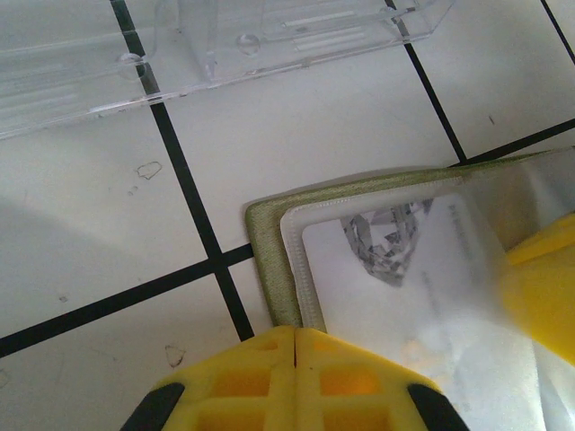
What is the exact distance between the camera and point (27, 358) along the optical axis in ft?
0.25

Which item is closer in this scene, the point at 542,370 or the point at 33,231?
the point at 33,231

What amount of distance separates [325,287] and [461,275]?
45 mm

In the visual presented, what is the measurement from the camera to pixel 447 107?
5.42 inches

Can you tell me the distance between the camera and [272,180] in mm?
106

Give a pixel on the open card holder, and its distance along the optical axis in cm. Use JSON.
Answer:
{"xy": [269, 269], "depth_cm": 9.9}

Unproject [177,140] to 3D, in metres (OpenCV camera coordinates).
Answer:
(-0.030, -0.022, 0.100)

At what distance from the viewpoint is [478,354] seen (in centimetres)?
11.1

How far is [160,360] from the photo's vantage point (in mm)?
85

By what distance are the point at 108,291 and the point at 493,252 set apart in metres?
0.12

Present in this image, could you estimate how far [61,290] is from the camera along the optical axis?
0.270 ft

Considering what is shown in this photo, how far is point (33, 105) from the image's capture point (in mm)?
89

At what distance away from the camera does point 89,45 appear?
0.318 ft

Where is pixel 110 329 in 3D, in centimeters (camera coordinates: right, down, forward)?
(-4.1, 2.7, 8.4)

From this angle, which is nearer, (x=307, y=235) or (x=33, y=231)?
(x=33, y=231)

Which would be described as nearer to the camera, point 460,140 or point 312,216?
point 312,216

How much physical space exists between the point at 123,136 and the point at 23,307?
0.05 m

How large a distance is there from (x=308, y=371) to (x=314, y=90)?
0.290 ft
